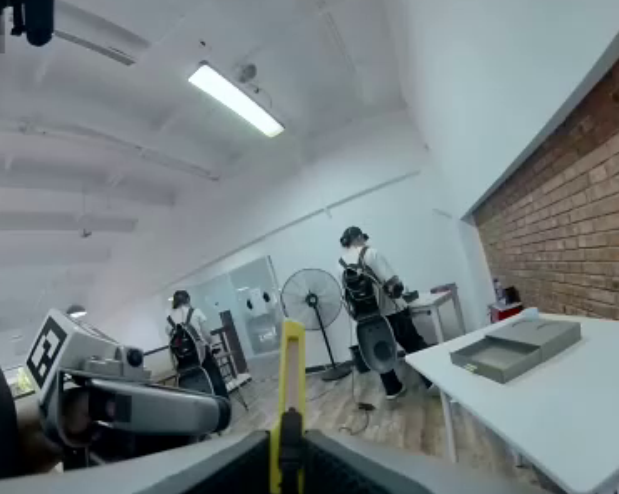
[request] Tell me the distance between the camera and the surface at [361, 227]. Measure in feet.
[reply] 10.4 ft.
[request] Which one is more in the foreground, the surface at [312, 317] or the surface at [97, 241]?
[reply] The surface at [312, 317].
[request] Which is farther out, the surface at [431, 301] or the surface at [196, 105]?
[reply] The surface at [196, 105].
